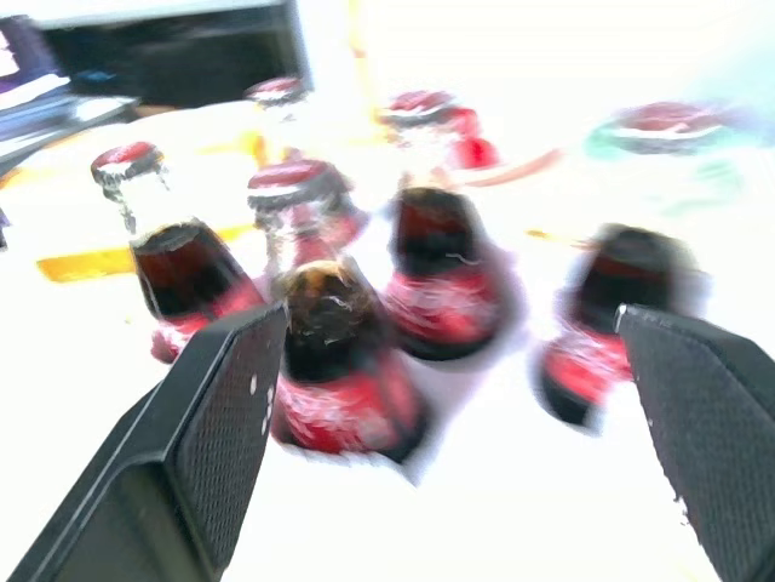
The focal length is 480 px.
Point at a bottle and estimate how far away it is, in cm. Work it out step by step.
Location: (348, 399)
Edge pixels: (322, 163), (352, 451)
Size in the image = √((352 − 322)² + (451 − 163)²) = 290 px
Real size ≈ 11.9 cm
Depth = focal length × real size ÷ size in the image = 480 × 11.9 ÷ 290 = 19.7 cm
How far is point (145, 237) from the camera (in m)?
0.226
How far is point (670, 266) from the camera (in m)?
0.196
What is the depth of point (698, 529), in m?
0.074
